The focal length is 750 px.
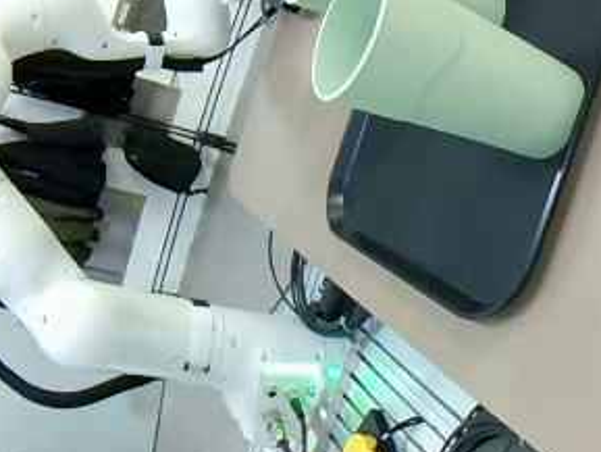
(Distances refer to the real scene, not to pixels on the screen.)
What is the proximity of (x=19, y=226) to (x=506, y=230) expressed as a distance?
1.985ft

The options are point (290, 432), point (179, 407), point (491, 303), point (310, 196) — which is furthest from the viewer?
point (179, 407)

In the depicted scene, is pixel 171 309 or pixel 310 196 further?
pixel 171 309

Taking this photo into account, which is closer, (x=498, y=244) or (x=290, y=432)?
(x=498, y=244)

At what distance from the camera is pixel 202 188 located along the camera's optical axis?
169.70 inches

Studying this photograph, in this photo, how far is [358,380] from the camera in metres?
0.93

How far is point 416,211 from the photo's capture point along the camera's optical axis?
61.4 centimetres

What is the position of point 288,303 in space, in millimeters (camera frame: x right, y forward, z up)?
(-19, 1118, -113)

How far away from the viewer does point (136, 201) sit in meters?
4.29

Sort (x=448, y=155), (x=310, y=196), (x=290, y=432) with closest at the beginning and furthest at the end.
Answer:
(x=448, y=155)
(x=310, y=196)
(x=290, y=432)

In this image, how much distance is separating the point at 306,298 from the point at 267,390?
5.72 inches

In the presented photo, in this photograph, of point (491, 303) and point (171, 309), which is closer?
point (491, 303)

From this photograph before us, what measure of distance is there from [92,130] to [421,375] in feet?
11.39

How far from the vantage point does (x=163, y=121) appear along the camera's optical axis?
4.20 meters

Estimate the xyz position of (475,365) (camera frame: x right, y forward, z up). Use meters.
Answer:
(0.118, 0.498, -0.095)

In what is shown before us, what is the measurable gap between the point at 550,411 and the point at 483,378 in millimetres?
72

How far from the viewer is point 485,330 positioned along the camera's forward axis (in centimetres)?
49.8

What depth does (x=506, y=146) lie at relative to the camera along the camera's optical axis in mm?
472

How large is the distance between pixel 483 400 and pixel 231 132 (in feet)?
12.82

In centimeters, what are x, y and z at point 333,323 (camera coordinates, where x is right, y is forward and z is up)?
(4.3, 98.9, -12.8)

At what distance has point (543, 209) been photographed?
45.3 centimetres

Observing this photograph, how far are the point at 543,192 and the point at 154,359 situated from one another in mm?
612

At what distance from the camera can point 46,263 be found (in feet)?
2.89
